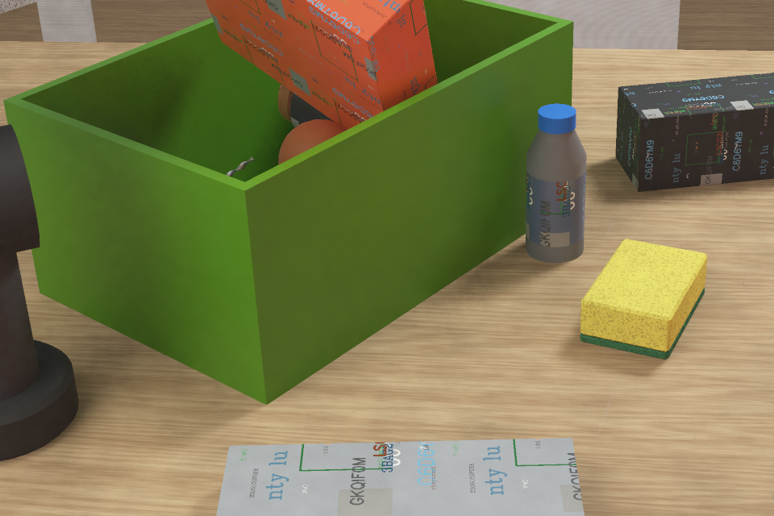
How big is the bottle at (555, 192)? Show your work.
Actual size: about 13.0 cm
Endpoints: (555, 104), (555, 262)
Size in pixels = 262 - 104 = 158 px
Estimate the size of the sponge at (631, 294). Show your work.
Actual size: about 8.4 cm
Endpoints: (591, 286), (695, 308)
Size in pixels = sqrt((695 - 591)^2 + (308 - 286)^2) = 106 px
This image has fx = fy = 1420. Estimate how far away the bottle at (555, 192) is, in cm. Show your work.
Distance from the camera = focal length * actual size / size in pixels = 1420 * 13.0 / 158 = 116.8 cm
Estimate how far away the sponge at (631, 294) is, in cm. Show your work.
Distance from the camera = focal length * actual size / size in pixels = 1420 * 8.4 / 106 = 112.5 cm
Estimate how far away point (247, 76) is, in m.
1.255
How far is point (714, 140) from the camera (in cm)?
125.2
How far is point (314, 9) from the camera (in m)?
0.985
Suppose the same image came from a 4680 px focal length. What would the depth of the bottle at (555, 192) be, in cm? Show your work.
Distance from the camera = focal length * actual size / size in pixels = 4680 * 13.0 / 158 = 385.1 cm
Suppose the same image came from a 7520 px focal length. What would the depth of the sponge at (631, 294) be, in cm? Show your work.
Distance from the camera = focal length * actual size / size in pixels = 7520 * 8.4 / 106 = 595.9 cm
